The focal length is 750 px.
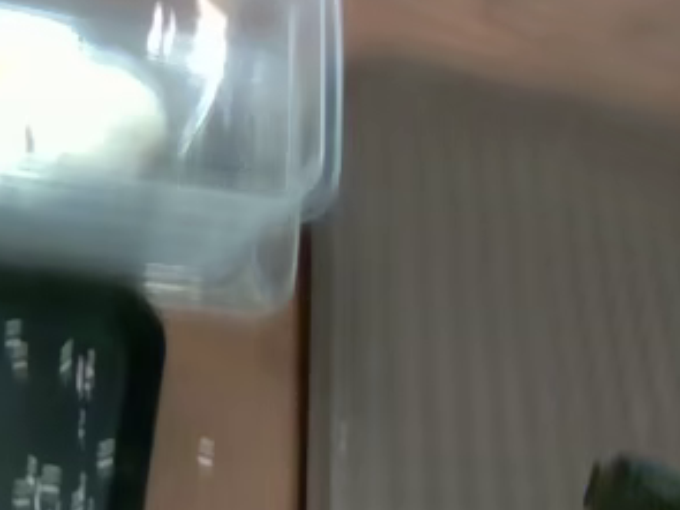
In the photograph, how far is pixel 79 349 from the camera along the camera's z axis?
0.30 meters

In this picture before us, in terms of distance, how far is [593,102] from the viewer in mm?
461

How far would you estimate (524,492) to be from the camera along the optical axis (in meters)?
0.35

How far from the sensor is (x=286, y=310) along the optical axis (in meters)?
0.34

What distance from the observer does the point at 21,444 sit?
0.28 m

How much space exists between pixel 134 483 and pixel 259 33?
0.21 metres

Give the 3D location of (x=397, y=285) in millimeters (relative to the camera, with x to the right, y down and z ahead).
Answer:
(26, 14, 366)

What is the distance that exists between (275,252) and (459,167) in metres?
0.12

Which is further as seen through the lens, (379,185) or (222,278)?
(379,185)

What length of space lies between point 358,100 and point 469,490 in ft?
0.66

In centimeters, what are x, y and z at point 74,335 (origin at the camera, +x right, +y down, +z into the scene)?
(-10.9, 3.3, 29.8)

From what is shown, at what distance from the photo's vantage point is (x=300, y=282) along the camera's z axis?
0.35 m

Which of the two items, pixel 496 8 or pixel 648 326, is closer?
pixel 648 326

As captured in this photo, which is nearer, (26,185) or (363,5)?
(26,185)

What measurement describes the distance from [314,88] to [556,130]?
21.6 cm

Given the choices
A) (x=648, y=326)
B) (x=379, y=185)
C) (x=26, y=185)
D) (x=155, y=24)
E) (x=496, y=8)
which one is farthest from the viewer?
(x=496, y=8)

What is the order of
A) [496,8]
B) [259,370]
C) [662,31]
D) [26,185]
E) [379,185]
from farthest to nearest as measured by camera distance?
1. [662,31]
2. [496,8]
3. [379,185]
4. [259,370]
5. [26,185]

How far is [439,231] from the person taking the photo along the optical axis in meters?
0.39

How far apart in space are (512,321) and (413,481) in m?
0.10

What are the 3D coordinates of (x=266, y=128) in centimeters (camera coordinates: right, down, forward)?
(-3.7, -6.2, 36.1)

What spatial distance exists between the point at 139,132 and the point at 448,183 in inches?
6.83

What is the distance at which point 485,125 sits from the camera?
424 millimetres

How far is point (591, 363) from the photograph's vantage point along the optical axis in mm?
389
